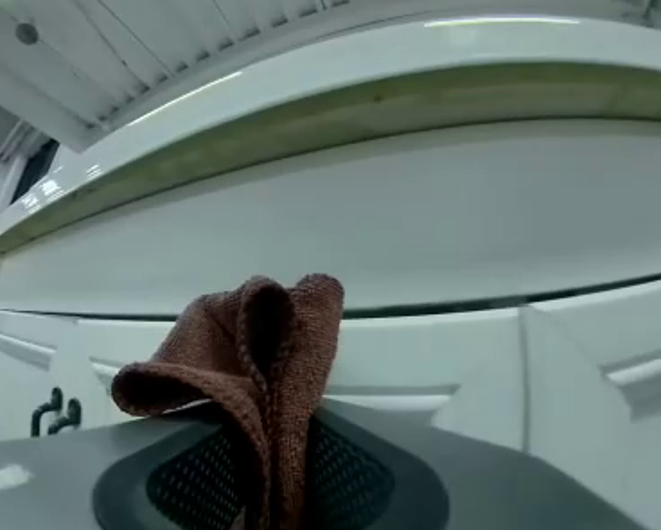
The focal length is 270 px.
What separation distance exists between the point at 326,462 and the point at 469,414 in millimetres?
65

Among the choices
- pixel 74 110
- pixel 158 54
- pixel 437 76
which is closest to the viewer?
pixel 437 76

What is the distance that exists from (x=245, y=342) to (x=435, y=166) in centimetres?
12.5

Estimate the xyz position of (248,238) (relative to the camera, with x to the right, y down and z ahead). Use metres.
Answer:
(-0.046, -0.016, 0.149)

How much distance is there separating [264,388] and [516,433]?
106mm

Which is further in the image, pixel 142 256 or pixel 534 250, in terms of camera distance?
pixel 142 256

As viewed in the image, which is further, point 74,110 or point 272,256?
point 74,110

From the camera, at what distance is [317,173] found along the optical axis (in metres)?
0.150

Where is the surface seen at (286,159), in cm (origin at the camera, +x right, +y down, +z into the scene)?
(-2.6, -6.5, 15.7)

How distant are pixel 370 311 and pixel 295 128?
0.102 m

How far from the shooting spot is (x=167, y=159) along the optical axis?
14.7cm

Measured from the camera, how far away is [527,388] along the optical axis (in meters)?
0.099

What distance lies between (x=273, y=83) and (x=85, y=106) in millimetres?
3476

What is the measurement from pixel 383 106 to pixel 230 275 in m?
0.121

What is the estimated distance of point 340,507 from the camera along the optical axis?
0.069 m

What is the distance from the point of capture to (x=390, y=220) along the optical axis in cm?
13.4

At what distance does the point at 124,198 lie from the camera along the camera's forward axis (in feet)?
0.580

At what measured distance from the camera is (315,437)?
86mm

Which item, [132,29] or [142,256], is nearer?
[142,256]

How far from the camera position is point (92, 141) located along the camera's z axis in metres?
2.211

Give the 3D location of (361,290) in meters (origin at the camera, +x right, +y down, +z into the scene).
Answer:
(0.015, 0.012, 0.128)

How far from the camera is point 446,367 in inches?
4.32

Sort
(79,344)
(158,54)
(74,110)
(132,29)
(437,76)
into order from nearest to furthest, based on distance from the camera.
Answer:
(437,76), (79,344), (132,29), (158,54), (74,110)
